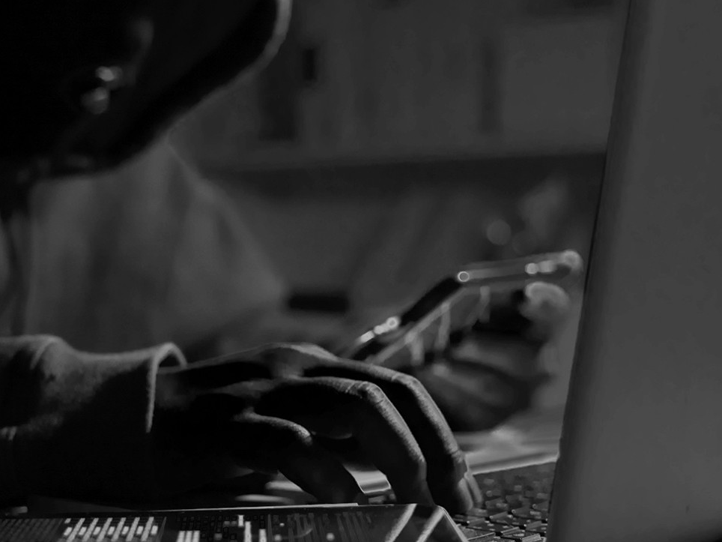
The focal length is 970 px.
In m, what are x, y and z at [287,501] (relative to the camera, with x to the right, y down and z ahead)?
(-0.05, 0.14, 0.59)

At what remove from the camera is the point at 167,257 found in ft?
5.16

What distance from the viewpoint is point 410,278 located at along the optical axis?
2320 millimetres

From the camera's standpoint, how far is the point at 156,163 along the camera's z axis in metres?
1.64

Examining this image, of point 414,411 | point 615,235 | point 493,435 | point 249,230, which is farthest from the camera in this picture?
point 249,230

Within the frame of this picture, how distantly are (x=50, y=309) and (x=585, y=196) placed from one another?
122 cm

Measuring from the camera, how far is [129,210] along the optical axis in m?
1.54

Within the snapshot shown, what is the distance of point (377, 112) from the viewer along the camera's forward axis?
2.22 m

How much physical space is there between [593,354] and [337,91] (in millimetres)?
1925

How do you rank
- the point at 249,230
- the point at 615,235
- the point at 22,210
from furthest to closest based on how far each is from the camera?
the point at 249,230, the point at 22,210, the point at 615,235

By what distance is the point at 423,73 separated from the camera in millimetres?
2185

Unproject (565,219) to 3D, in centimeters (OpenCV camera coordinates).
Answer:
(42, -11, 212)

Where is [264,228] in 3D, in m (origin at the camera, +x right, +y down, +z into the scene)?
(-0.25, -0.11, 2.47)

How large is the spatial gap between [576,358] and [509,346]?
24.3 inches

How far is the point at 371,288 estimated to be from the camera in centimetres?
232

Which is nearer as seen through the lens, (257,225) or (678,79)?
(678,79)

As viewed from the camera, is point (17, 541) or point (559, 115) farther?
point (559, 115)

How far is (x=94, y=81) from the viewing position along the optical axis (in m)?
1.01

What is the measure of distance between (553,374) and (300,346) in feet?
1.78

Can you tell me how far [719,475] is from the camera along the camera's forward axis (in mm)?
498

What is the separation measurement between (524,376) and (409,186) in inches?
54.2

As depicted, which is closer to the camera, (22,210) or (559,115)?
(22,210)

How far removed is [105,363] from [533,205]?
1613 millimetres
